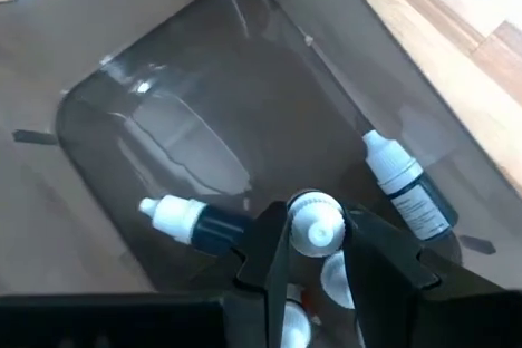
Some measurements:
Operator: I'd like the distance from the camera to the white-capped bottle @ (x=427, y=213). Roughly is fine. Use a full sentence.
Robot: The distance between the lens and the white-capped bottle @ (x=427, y=213) is 14 centimeters.
Operator: Is the white-capped bottle @ (x=427, y=213)'s width under 3.2 centimeters? Reply YES or NO.
Robot: YES
